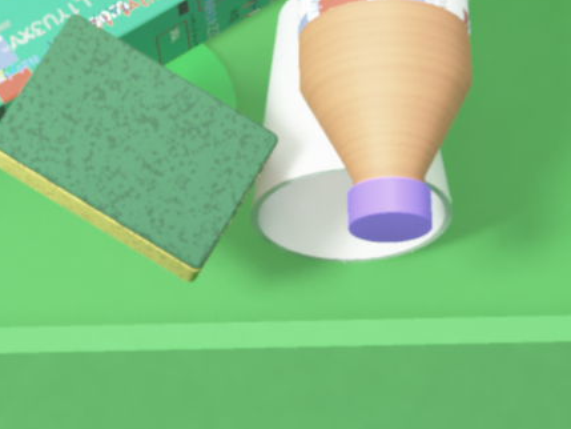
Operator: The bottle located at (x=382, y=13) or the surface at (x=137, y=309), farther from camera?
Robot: the surface at (x=137, y=309)
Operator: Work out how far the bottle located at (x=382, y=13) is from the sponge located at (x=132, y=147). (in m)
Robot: 0.104 m
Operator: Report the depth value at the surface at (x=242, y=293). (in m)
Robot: 0.682 m
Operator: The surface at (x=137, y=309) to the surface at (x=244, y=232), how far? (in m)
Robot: 0.057 m
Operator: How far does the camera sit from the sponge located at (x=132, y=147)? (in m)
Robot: 0.599 m
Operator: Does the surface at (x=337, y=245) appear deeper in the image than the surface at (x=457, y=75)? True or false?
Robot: true
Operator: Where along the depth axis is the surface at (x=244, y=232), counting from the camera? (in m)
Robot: 0.696 m
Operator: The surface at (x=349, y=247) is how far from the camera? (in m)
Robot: 0.687 m
